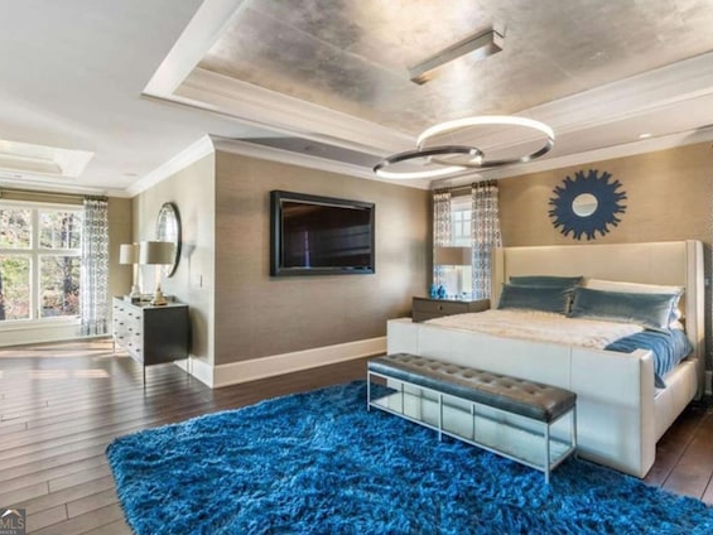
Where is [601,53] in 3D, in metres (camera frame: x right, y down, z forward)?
(1.85, -1.62, 2.99)

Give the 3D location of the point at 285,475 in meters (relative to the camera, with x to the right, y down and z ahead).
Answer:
(-0.43, 1.26, 2.37)

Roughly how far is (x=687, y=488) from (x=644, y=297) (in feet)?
6.36

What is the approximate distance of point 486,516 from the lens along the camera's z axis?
79.1 inches

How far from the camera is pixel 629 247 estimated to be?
437 centimetres

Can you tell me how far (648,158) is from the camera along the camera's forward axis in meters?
4.35

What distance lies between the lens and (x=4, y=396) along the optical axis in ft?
12.4

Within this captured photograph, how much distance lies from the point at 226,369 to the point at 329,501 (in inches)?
97.4

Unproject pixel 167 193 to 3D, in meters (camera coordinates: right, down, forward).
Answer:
(-2.68, -1.04, 5.50)

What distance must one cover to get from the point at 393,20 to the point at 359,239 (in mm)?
3191

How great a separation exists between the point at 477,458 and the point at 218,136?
3781 mm

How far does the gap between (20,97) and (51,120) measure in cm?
52

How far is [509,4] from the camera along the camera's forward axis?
2403 mm

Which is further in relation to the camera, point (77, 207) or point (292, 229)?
point (77, 207)

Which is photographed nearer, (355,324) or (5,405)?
(5,405)

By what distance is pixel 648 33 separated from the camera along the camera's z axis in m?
2.74

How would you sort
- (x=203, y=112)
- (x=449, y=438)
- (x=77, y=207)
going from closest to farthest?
(x=449, y=438) < (x=203, y=112) < (x=77, y=207)

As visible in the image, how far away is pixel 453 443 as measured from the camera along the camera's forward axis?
9.17 ft

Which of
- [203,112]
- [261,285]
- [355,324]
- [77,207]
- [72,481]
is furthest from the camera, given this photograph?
[77,207]

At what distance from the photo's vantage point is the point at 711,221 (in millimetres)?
3963

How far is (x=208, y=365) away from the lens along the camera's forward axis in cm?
423

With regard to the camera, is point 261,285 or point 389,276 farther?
point 389,276

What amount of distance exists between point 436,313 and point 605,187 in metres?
2.55
